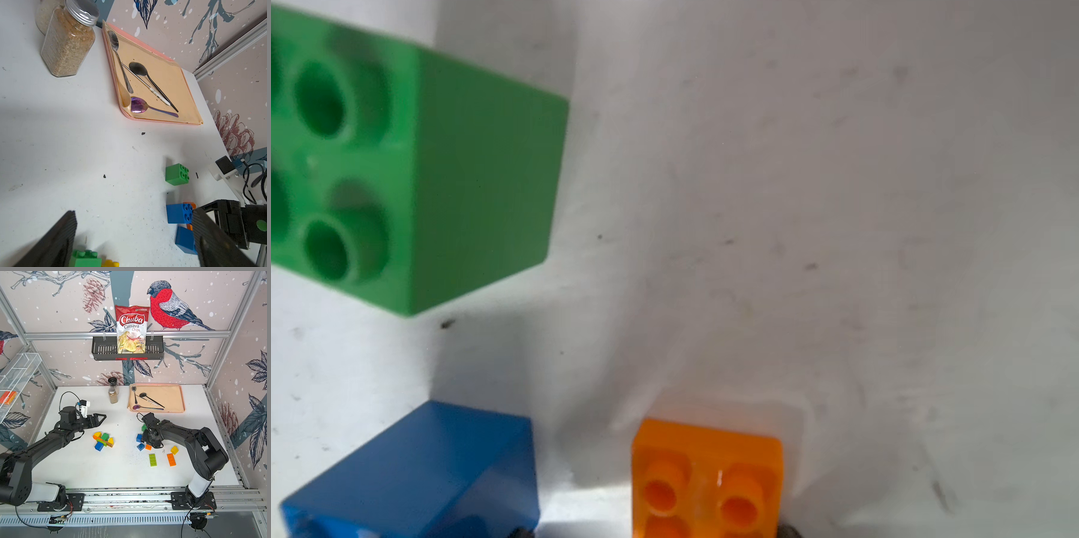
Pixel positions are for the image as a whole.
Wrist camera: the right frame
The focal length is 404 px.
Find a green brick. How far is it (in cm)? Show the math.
Pixel: (372, 149)
Opposite edges: (313, 279), (396, 38)
Size in the image = sqrt((396 - 313)^2 + (279 - 38)^2) = 255 px
Real size: about 3.0 cm
Depth = focal length * real size / size in the image = 404 * 3.0 / 255 = 4.8 cm
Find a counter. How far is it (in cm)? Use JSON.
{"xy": [945, 211], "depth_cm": 6.9}
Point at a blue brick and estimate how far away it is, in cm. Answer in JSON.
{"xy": [421, 522], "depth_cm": 7.2}
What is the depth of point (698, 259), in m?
0.081
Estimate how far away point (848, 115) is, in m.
0.068
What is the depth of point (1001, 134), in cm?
6.4
